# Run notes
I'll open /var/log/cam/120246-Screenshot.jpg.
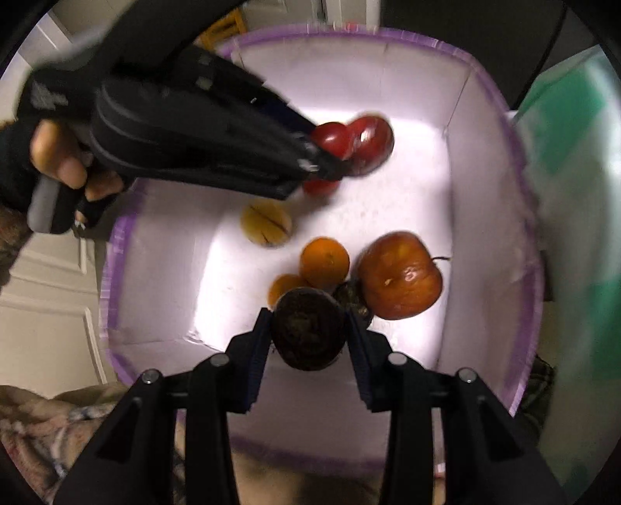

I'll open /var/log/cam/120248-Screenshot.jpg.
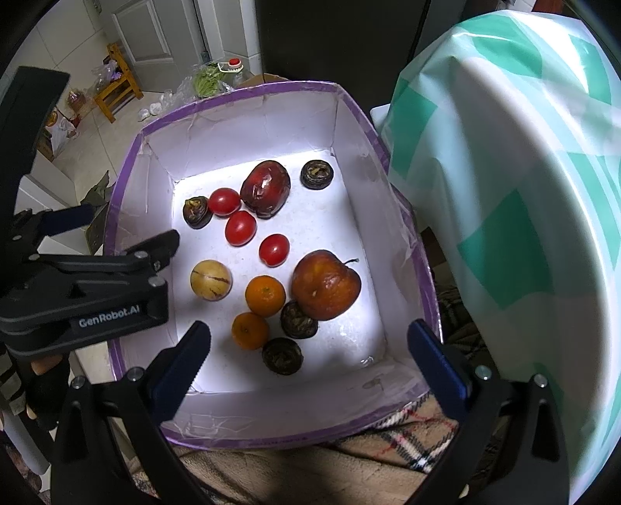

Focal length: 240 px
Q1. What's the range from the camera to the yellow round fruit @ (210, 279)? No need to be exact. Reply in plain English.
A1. Close to 218 millimeters.

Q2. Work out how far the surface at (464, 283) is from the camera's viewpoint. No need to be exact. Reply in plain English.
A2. I'd say 123 millimeters.

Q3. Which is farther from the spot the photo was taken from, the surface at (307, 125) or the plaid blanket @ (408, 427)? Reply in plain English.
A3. The surface at (307, 125), by depth.

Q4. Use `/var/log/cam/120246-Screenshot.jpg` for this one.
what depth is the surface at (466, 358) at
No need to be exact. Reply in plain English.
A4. About 141 millimeters.

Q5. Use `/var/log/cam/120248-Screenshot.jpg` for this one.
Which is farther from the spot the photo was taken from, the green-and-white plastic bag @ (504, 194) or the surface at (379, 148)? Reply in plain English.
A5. It would be the surface at (379, 148).

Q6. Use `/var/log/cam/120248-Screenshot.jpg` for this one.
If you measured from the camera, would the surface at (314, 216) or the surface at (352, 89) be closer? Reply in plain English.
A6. Should be the surface at (314, 216).

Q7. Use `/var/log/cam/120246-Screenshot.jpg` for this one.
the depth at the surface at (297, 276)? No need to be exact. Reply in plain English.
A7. I'd estimate 188 millimeters.

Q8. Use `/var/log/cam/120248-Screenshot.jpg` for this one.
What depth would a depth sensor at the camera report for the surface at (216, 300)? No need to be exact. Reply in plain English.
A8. Roughly 238 millimeters.

